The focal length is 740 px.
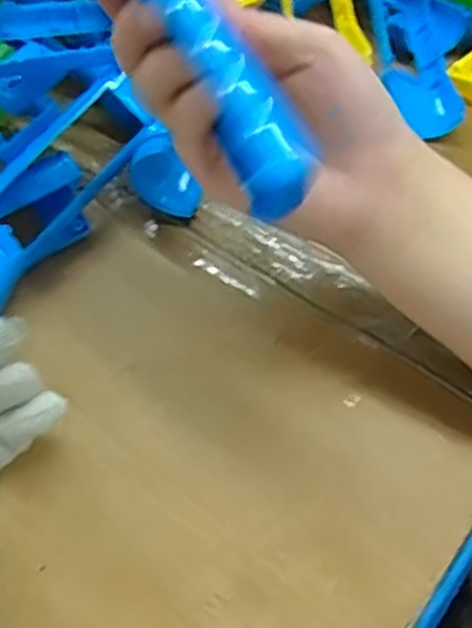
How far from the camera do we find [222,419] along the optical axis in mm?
340

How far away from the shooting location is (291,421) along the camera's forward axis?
0.33 metres

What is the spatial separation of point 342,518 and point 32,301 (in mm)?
185

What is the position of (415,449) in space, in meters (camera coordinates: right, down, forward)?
(0.078, 0.059, 0.321)

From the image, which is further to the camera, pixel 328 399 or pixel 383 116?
pixel 328 399

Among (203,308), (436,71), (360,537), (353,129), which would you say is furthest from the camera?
(436,71)

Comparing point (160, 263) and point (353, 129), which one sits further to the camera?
point (160, 263)

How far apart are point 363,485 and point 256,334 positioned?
0.295ft

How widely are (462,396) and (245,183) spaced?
0.15 meters

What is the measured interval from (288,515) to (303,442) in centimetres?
3.2

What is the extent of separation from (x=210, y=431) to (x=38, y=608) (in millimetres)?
98

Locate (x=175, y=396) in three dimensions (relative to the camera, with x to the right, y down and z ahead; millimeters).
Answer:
(-28, 38, 349)

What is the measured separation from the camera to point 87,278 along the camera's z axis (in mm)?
386

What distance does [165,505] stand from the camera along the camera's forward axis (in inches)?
12.62

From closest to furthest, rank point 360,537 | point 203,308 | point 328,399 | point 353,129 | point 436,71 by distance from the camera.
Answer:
1. point 353,129
2. point 360,537
3. point 328,399
4. point 203,308
5. point 436,71

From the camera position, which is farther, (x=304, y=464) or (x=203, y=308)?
(x=203, y=308)

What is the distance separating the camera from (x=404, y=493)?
0.31 meters

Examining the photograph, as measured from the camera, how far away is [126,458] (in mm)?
333

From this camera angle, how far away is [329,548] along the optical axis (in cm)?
30.5

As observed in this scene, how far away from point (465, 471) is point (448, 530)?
1.04 inches

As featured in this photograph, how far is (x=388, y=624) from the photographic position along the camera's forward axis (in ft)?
0.95

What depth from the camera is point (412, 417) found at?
32.9cm

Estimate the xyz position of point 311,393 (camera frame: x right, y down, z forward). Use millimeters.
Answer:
(35, 36, 340)
